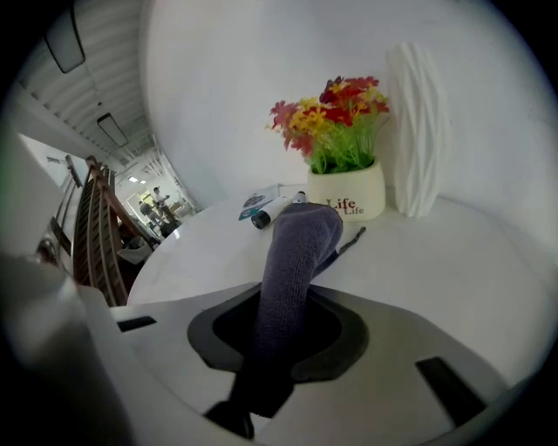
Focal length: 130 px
Could you estimate how far the dark grey cloth at column 296, row 253 is from the camera, in centimetres? Number only.
9.5
Which is the far one, the spot at pixel column 317, row 239 or the spot at pixel column 373, row 174?
spot at pixel column 373, row 174
So how far away from us is the spot at pixel column 282, row 315 in this picture, in centimetres? Number only.
7.3
What's the distance from my viewpoint to the spot at pixel column 187, row 277, in centimetres? Number only.
22.9
What's the distance to the spot at pixel column 329, row 239 from the camera position, in centimetres? Number only.
11.2
How far from the camera would you say the spot at pixel column 298, row 184 is, in centimetres? Number only.
35.0
Estimate depth: the spot at pixel column 380, row 191. Use centimetres. Number only.
14.8
